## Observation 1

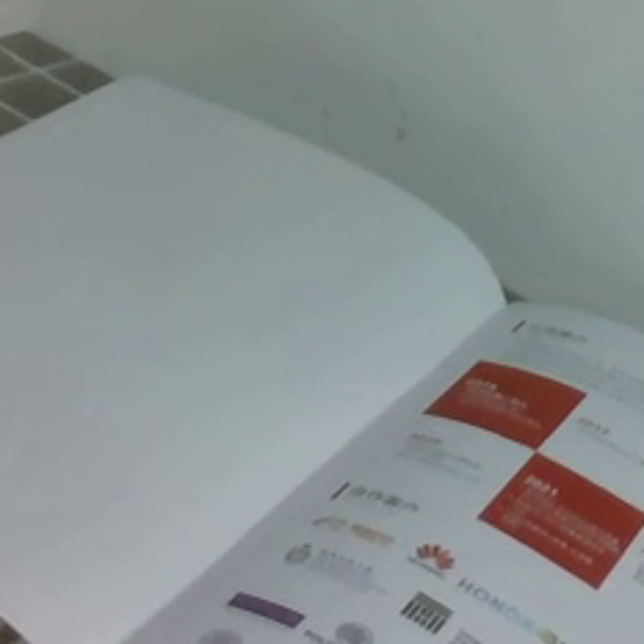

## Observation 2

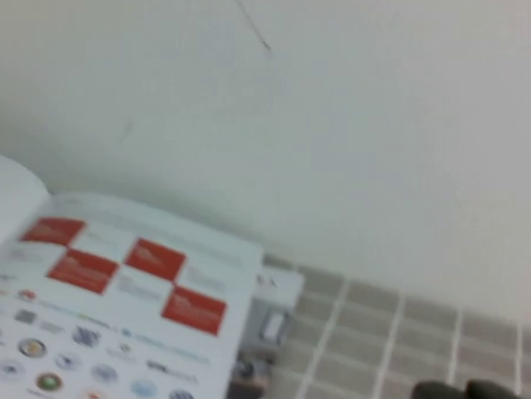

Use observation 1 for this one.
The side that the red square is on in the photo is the right.
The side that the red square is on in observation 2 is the left.
